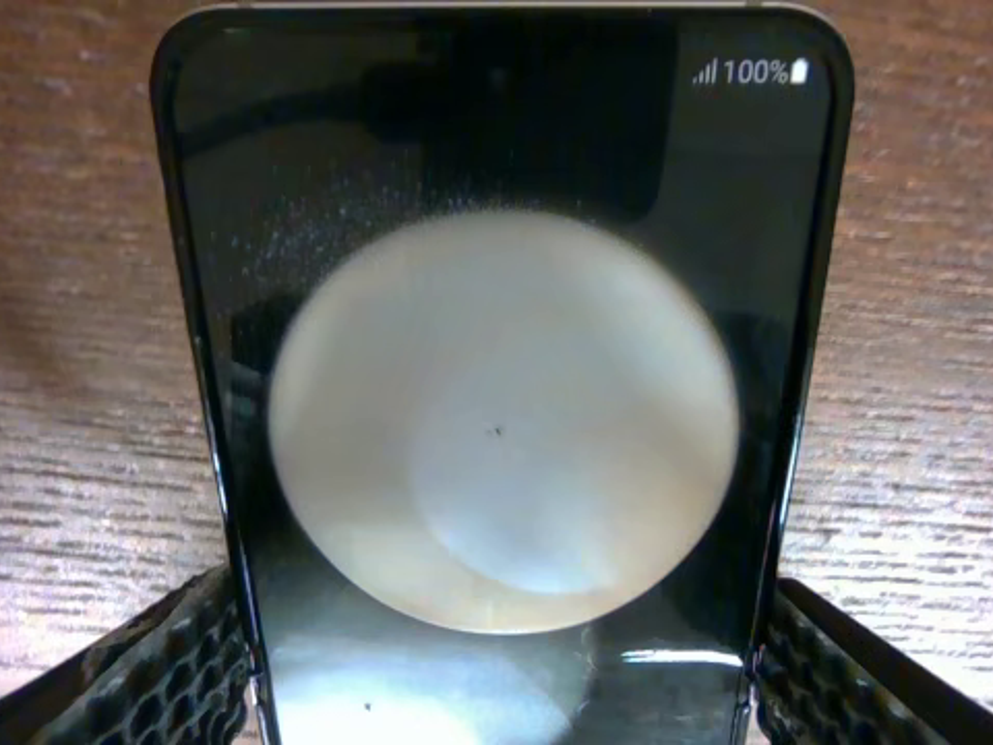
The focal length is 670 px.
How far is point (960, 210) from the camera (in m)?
0.08
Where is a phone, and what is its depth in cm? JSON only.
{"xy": [632, 123], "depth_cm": 6.8}
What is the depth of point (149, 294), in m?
0.08
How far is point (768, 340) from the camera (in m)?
0.08
